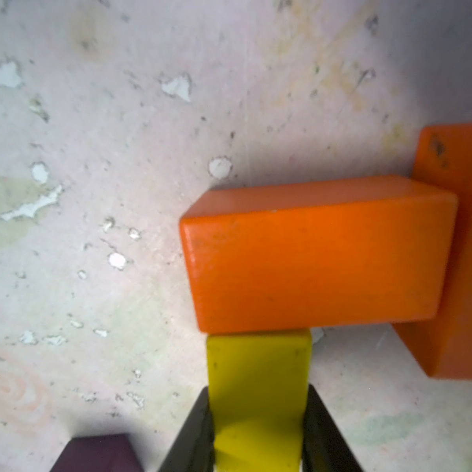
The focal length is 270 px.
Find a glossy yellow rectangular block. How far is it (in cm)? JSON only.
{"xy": [258, 364], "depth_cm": 7.2}
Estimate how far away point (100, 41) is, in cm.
7.1
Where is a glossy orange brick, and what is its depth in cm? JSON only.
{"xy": [315, 252], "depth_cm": 6.0}
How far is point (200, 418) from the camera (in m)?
0.076
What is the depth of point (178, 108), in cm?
7.6
